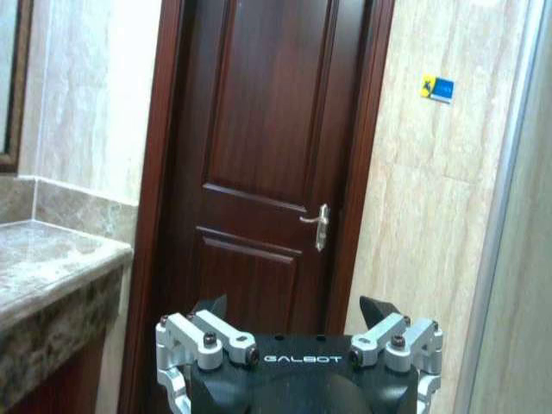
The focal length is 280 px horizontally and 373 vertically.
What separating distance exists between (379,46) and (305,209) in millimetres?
535

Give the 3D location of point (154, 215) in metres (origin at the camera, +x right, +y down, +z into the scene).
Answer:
(-0.458, 0.013, 1.010)

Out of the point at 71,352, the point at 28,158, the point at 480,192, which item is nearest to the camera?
the point at 71,352

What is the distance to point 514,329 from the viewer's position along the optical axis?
1.102 m

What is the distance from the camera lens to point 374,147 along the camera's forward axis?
105.7cm

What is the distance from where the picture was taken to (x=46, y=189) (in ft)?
3.227

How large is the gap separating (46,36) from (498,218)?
1735 mm

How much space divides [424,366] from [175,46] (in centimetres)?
108.7

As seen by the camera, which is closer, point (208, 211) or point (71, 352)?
point (71, 352)

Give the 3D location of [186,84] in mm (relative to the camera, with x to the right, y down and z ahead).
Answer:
(-372, -374, 1098)

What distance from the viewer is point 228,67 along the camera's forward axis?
3.653ft

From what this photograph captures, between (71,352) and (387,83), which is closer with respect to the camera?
(71,352)

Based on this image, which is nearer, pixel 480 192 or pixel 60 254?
pixel 60 254

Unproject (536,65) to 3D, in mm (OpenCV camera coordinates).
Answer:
(953, -404, 1039)

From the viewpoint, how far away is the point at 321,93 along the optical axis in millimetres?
1137

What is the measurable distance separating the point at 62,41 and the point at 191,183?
576 millimetres

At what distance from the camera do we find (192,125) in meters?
1.110

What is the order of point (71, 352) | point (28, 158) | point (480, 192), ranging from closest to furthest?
1. point (71, 352)
2. point (28, 158)
3. point (480, 192)

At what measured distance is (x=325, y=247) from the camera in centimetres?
115.5

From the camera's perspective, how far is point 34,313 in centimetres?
56.9

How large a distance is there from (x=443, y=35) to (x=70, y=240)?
1.444 m

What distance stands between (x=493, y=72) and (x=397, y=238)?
0.613 m

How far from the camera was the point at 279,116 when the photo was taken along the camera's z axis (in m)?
1.132
